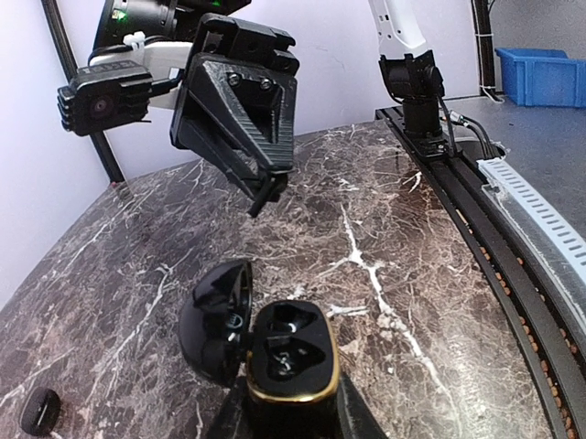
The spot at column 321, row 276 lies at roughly 29.2 cm from the camera.
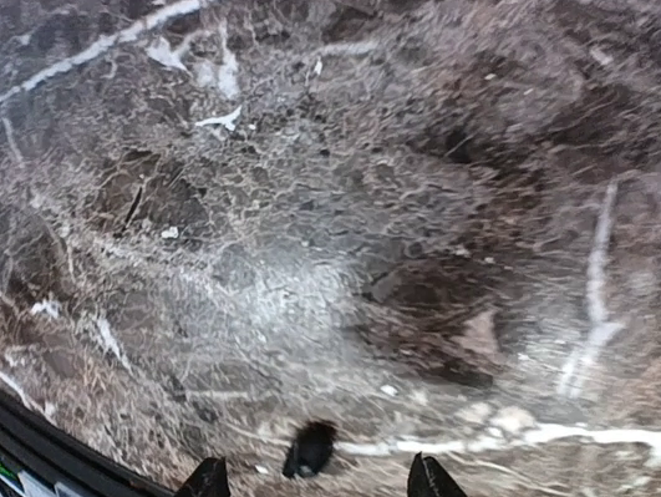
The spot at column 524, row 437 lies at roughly 12.8 cm from the camera.
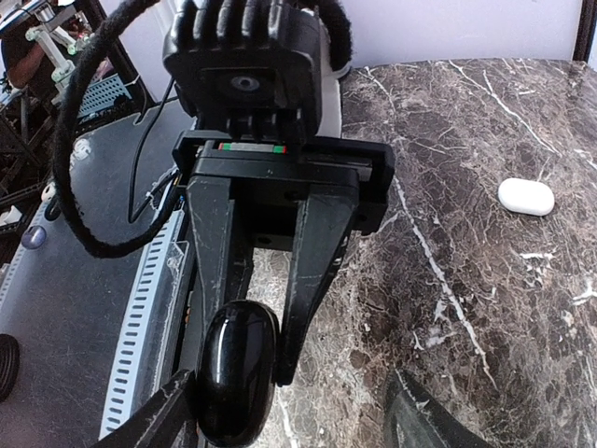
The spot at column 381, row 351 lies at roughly 24.4 cm from the camera.
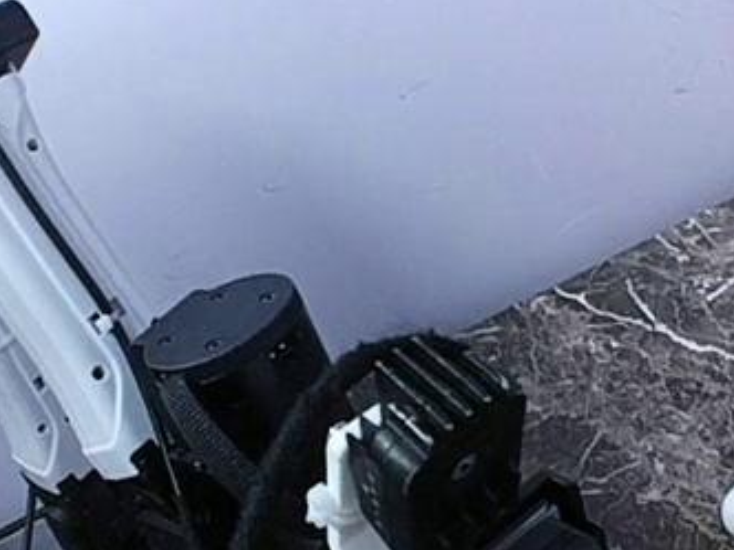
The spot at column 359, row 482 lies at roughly 16.7 cm from the camera.
